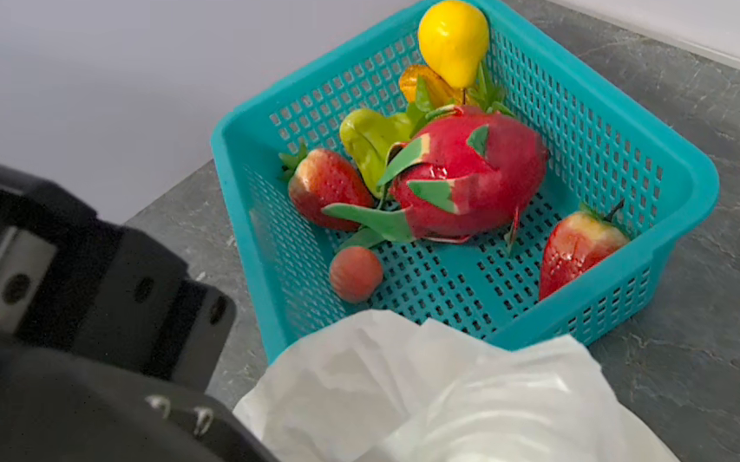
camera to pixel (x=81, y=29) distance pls approximately 676 mm
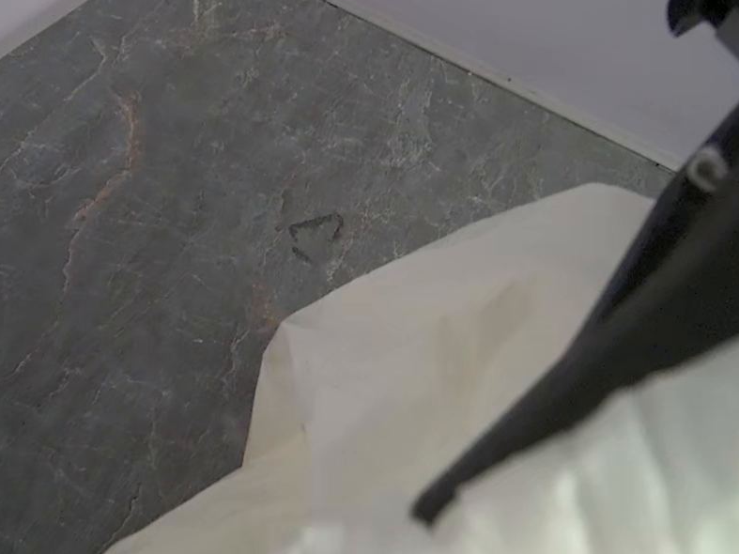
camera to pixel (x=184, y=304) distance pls approximately 397 mm
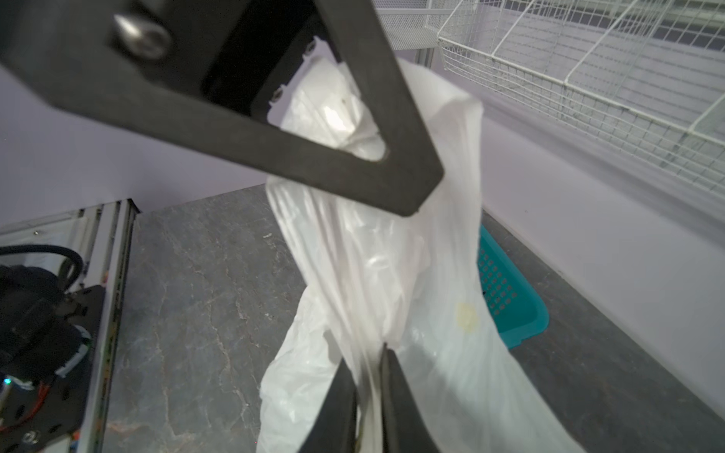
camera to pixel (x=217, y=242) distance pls approximately 506 mm
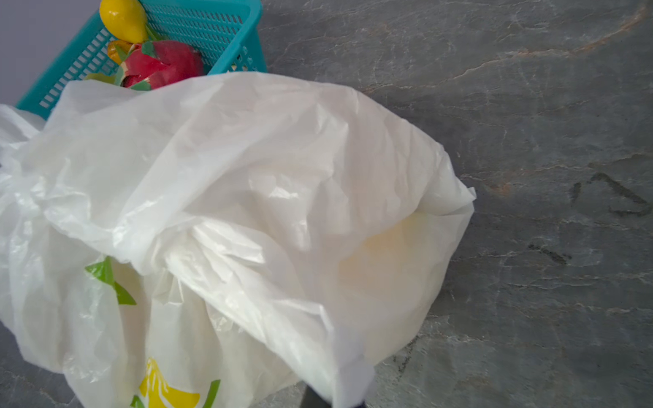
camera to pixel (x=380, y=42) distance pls approximately 370 mm
